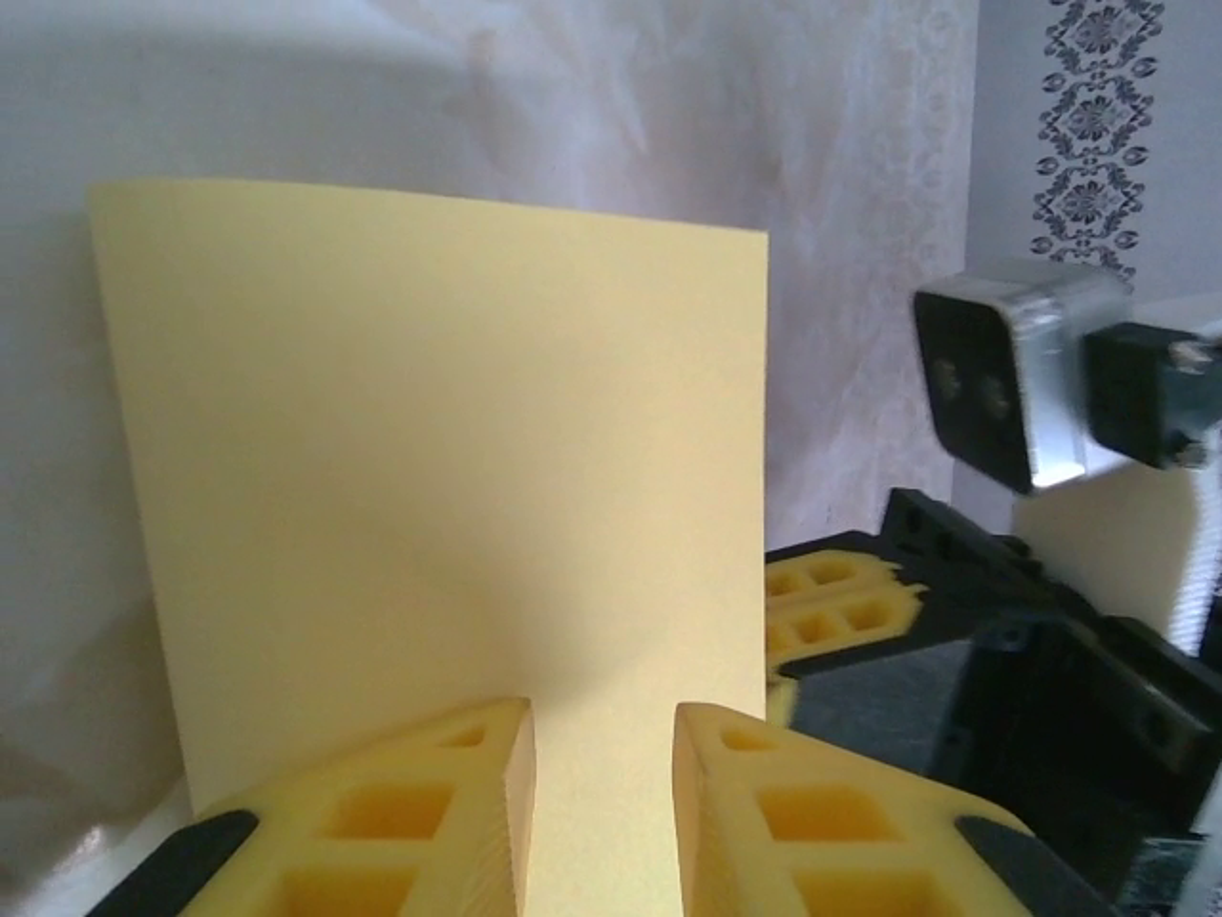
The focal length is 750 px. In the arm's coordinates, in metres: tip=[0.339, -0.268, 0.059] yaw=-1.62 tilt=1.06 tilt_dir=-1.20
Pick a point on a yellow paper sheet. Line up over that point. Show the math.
Yellow paper sheet: at (447, 438)
Where the gripper would land: (568, 728)
Offset right in the image ≈ -0.015 m
Offset up in the image ≈ 0.038 m
Image right, in the arm's axes = (cos(yaw), sin(yaw)) = (cos(-1.62), sin(-1.62)) = (-0.049, -0.999)
Image up, in the arm's axes = (-sin(yaw), cos(yaw)) = (0.999, -0.049)
Move = offset right · image right + offset up · image up = -0.015 · (-0.049, -0.999) + 0.038 · (0.999, -0.049) = (0.039, 0.013) m
New position = tip + move = (0.339, -0.268) + (0.039, 0.013) = (0.378, -0.255) m
Length of the move = √(0.039² + 0.013²) = 0.041 m
Lined up to begin with (within 0.02 m)? 0.041 ≥ 0.02, so no
